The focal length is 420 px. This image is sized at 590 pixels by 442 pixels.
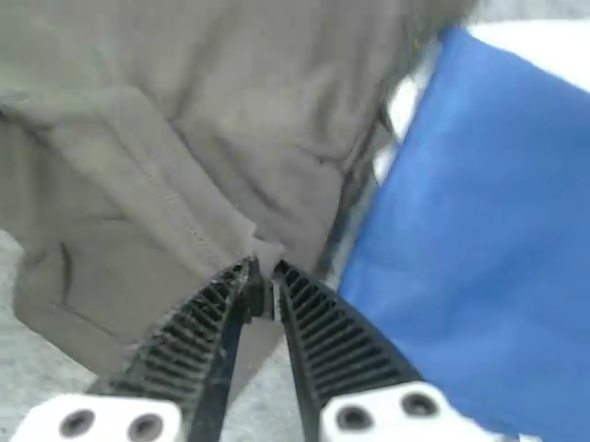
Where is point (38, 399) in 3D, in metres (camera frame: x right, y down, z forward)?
(-0.121, 0.089, 0.201)

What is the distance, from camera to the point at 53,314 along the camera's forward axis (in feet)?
0.624

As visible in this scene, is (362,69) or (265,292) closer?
(265,292)

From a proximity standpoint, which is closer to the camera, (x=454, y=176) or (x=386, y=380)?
(x=386, y=380)

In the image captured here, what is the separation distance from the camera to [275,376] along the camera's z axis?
208 mm

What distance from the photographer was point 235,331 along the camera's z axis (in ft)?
0.358

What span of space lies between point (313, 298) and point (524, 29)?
160 mm

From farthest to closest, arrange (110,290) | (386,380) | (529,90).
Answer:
(110,290) → (529,90) → (386,380)

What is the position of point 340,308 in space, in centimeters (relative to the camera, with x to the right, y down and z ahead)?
(1.3, 2.3, 10.5)

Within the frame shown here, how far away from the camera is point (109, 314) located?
188 millimetres

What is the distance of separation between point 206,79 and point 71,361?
0.146 meters

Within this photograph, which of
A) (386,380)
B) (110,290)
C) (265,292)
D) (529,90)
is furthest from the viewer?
(110,290)

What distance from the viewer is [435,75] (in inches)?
6.51

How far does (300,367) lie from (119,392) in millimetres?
37

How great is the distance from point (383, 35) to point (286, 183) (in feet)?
0.243

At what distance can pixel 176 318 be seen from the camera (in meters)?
0.101

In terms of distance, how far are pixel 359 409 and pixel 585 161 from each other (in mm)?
144

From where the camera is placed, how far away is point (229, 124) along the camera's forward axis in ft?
0.570

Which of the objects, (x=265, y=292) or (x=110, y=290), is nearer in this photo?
(x=265, y=292)

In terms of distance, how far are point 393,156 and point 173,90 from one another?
0.095 metres

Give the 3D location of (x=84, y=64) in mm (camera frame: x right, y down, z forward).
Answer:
(-85, -62, 174)

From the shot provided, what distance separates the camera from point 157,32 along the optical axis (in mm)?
173

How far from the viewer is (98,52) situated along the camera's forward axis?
17.3 centimetres
